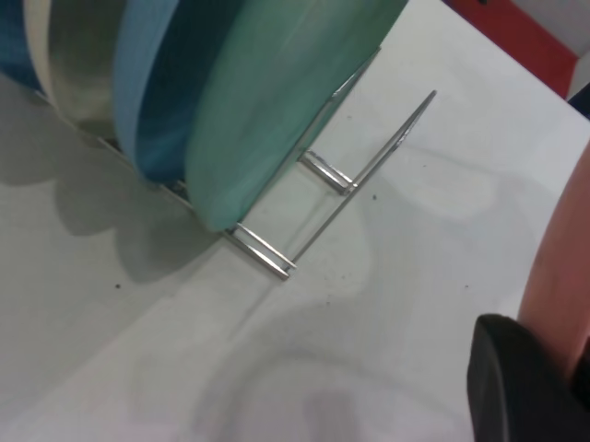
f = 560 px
Query: Say the depth of point (x=173, y=16). Roughly is fine. Reply in plain English.
Result: It's about 166 mm away.
Query: does the plate rack near (x=326, y=173) exceed 180 mm in distance from the camera
Result: yes
Query: I want to know how far point (x=155, y=15) is from the camera. Roughly is fine. Reply in plain English.
Result: 165 mm, roughly.
Query: Distance of point (x=514, y=133) from the lens? Roughly is fine. Reply in plain English.
Result: The camera is 510 mm from point (x=514, y=133).
Query: Please compare point (x=460, y=376) and point (x=148, y=104) and say which is nearer to the camera. Reply in plain English.
Result: That's point (x=148, y=104).
